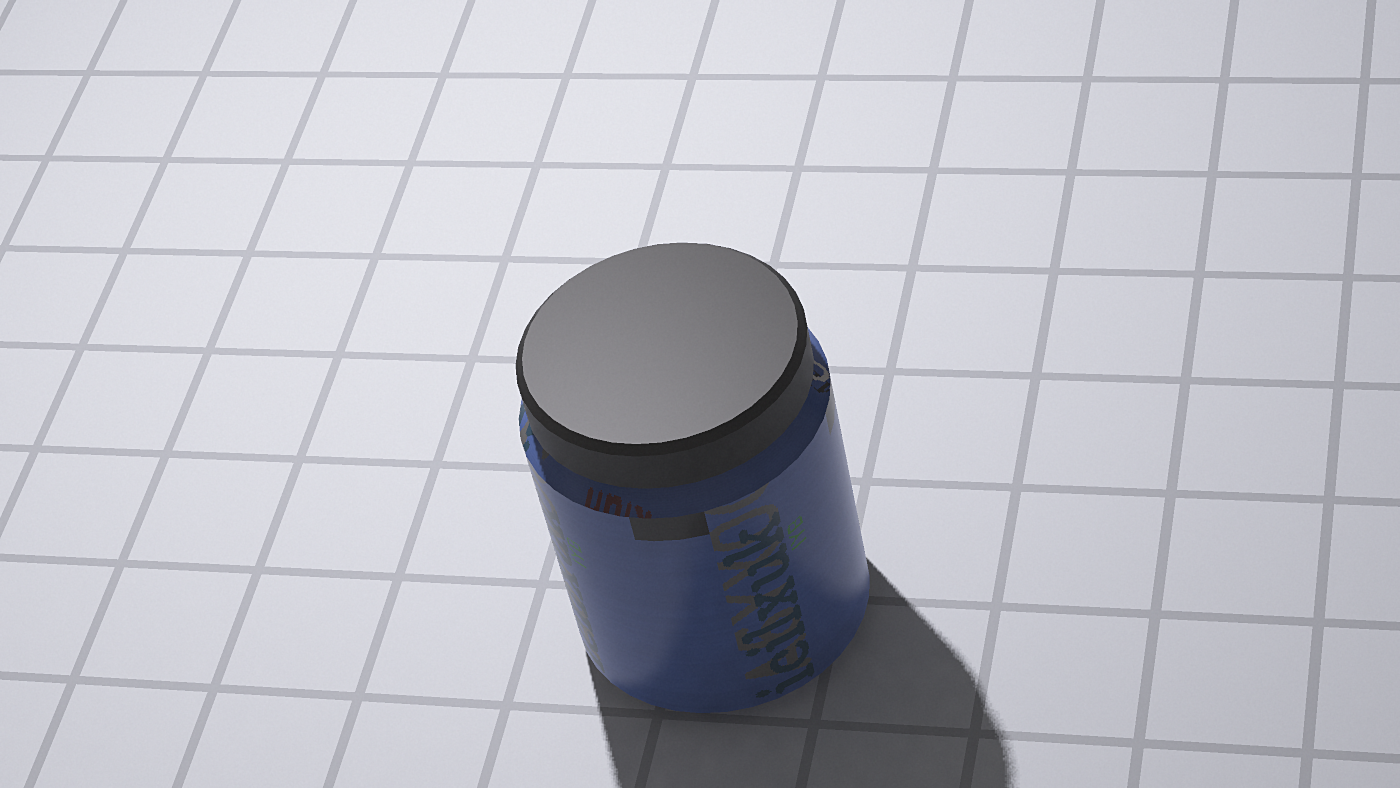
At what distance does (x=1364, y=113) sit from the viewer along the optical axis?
88.9 centimetres

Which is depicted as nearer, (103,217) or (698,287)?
(698,287)

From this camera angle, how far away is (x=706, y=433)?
70.9 centimetres

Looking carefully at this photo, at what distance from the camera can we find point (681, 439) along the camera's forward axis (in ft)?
2.325

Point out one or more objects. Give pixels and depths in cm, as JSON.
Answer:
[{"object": "jar", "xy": [693, 476], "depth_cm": 71.5}]

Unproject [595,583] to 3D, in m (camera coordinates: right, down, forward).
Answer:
(-0.025, 0.045, 0.750)

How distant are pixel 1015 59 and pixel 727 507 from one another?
0.259 meters

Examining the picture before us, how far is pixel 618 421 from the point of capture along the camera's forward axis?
0.716 m

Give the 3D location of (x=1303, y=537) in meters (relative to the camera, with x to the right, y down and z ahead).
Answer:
(0.151, 0.036, 0.787)

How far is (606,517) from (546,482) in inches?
0.73

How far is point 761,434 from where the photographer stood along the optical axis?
716 mm

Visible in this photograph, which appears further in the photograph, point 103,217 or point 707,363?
point 103,217

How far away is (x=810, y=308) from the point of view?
0.872 meters

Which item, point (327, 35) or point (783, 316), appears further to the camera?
point (327, 35)

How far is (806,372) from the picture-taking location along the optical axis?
0.727m

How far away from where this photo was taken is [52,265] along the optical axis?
93.8cm

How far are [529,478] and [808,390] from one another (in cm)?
13.8

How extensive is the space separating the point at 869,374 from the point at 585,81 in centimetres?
16.0
